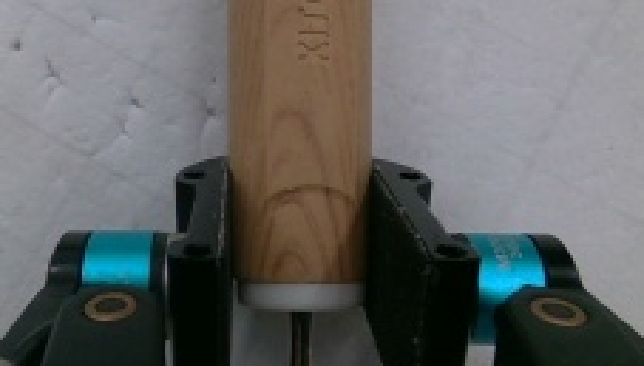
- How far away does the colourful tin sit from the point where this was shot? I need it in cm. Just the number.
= Not in the image.
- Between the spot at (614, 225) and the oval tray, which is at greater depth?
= Not visible.
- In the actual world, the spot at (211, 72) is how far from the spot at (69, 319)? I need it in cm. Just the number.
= 6.3
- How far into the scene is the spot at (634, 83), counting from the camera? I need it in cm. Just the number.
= 12.5
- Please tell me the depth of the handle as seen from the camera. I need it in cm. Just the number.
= 8.4
